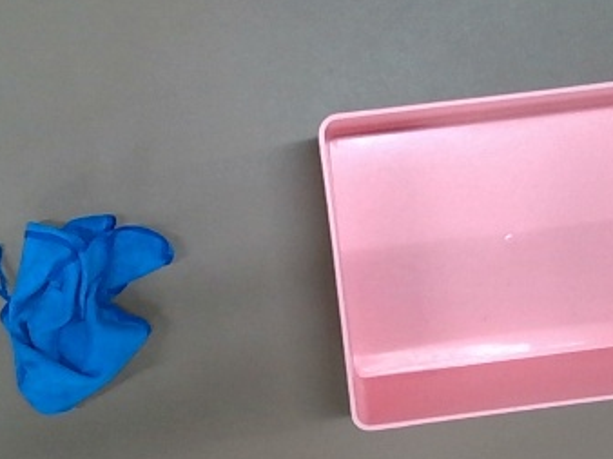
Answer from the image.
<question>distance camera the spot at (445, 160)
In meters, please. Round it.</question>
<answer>0.61 m.</answer>
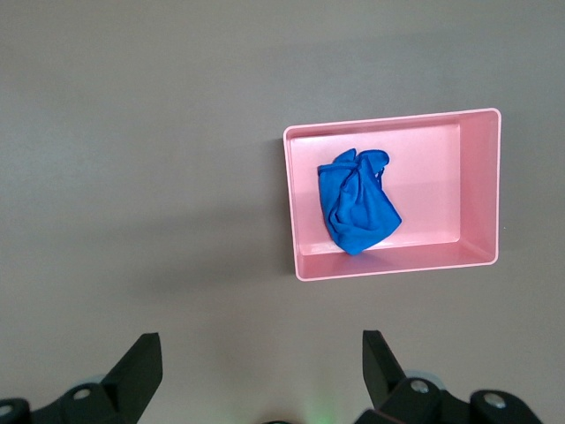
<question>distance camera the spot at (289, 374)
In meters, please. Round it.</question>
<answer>0.69 m.</answer>
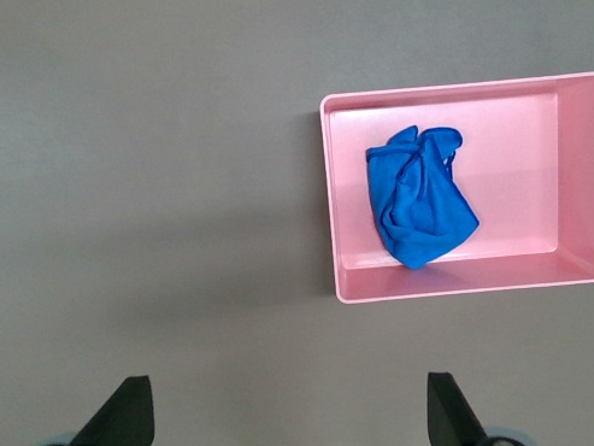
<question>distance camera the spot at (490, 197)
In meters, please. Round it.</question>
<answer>0.61 m.</answer>
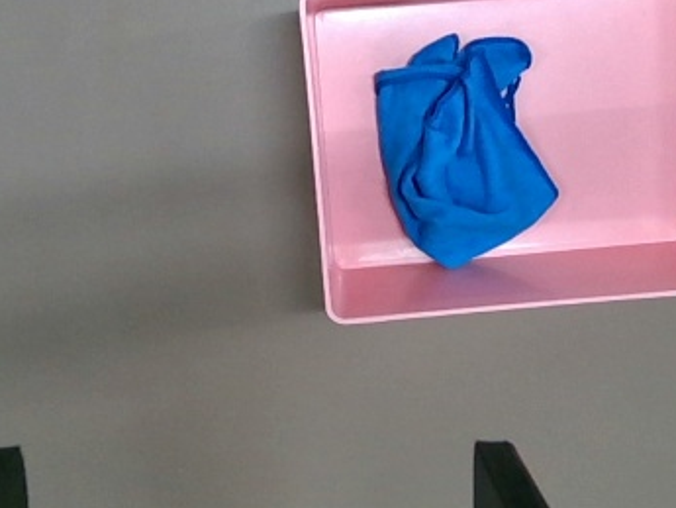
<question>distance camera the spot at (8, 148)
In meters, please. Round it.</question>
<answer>0.61 m.</answer>
